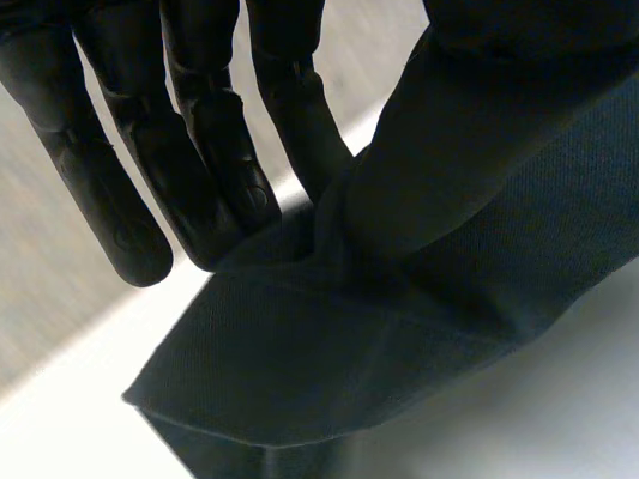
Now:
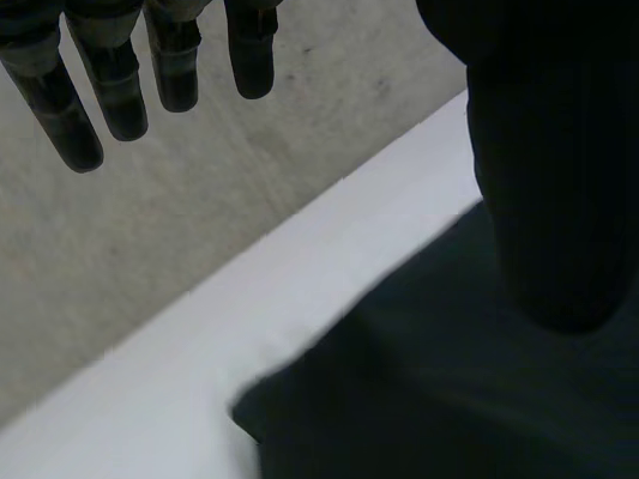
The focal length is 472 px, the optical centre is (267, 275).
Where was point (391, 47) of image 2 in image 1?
[345, 48]
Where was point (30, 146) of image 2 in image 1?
[38, 139]
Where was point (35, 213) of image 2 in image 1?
[43, 197]
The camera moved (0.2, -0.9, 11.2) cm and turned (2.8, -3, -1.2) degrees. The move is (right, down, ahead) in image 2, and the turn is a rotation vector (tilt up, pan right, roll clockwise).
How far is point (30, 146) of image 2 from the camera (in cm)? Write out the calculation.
In image 1: (38, 139)
Lens distortion: small
With the camera's turn undone = (38, 139) rotated by (-2.8, 3, 1.2) degrees = (73, 162)
Parallax in x = 73 - 30 = 43 px
Pixels from centre = 73 - 267 = -194 px
Depth = (focal length * move right - pixels from centre * move ahead) / parallax = (472 * 0.2 - (-194) * 11.2) / 43 = (94.4 - (-2172.8)) / 43 = 2267.2 / 43 = 52.7 cm
